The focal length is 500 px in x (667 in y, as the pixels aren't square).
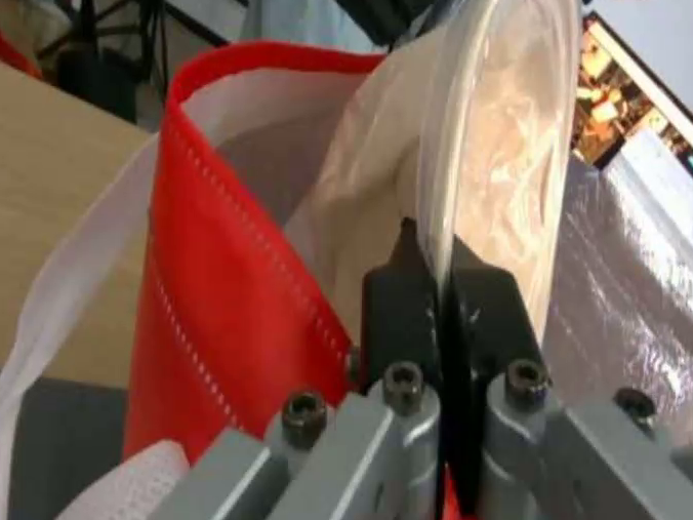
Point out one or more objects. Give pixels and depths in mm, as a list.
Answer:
- beige paper bowl (499, 106): 186 mm

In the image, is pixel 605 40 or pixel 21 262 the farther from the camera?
pixel 605 40

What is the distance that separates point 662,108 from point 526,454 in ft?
4.552

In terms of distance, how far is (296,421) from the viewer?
0.310ft

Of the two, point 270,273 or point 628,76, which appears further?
point 628,76

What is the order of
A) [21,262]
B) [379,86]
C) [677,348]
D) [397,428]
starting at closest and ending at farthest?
[397,428] → [379,86] → [677,348] → [21,262]

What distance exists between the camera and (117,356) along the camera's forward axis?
38.4 centimetres

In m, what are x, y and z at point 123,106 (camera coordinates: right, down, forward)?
(-0.779, -0.408, 1.806)

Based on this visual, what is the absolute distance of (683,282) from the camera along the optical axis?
1.028 feet

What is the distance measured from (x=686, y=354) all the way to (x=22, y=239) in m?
0.476

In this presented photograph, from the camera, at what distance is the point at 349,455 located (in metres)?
0.080

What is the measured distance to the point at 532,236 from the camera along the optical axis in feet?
0.677

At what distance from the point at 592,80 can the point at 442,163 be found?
1.488 metres

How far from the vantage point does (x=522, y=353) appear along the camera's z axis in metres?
0.105

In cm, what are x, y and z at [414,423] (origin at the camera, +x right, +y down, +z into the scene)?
(1.3, 2.3, 9.4)

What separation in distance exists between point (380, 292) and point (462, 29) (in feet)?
0.195

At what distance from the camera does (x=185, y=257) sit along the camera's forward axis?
152 millimetres

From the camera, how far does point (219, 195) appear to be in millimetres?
141
